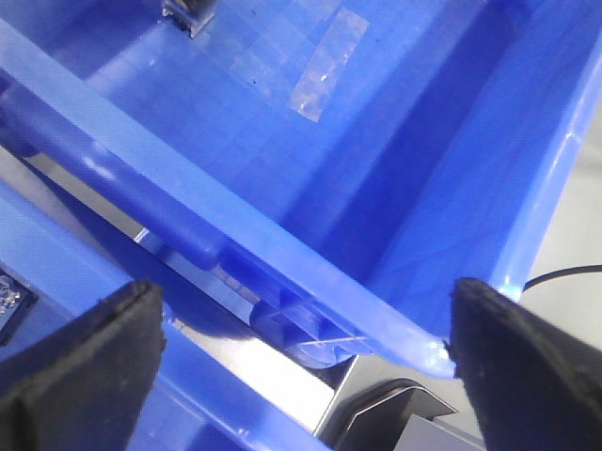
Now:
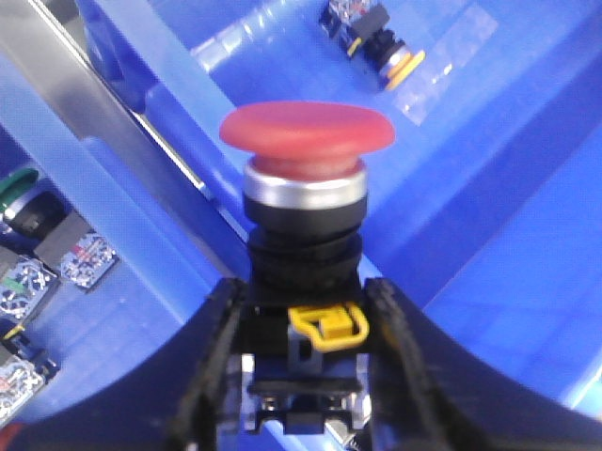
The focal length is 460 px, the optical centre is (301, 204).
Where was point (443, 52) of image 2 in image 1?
[324, 53]
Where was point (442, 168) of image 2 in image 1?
[348, 156]
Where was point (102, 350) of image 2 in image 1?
hidden
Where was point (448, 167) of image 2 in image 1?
[353, 155]
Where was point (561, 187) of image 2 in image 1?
[456, 150]
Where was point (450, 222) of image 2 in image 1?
[366, 204]
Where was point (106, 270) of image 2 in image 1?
[12, 315]
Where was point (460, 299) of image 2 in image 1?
[388, 269]
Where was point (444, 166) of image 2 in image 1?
[349, 154]
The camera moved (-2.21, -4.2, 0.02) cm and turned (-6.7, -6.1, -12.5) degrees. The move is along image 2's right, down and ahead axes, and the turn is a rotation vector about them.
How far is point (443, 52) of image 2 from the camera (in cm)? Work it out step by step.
Same point in image 1: (324, 53)
Lens distortion: small
With the camera's turn undone = (324, 53) rotated by (6.7, 6.1, 12.5) degrees = (416, 3)
Shift in y = 3 − 52 = -49 px
Pixels from centre = 3 − 204 = -201 px
Depth = (focal length × move down − pixels from centre × move ahead) ÷ shift = (460 × (-4.2) − (-201) × 0.02) ÷ (-49) = (-1932 − (-4.02)) ÷ (-49) = -1927.98 ÷ (-49) = 39.3 cm
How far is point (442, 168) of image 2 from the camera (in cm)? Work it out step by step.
Same point in image 1: (348, 156)
Lens distortion: small
With the camera's turn undone = (348, 156) rotated by (6.7, 6.1, 12.5) degrees = (415, 117)
Shift in y = 117 − 168 = -51 px
Pixels from centre = 117 − 204 = -87 px
Depth = (focal length × move down − pixels from centre × move ahead) ÷ shift = (460 × (-4.2) − (-87) × 0.02) ÷ (-51) = (-1932 − (-1.74)) ÷ (-51) = -1930.26 ÷ (-51) = 37.8 cm
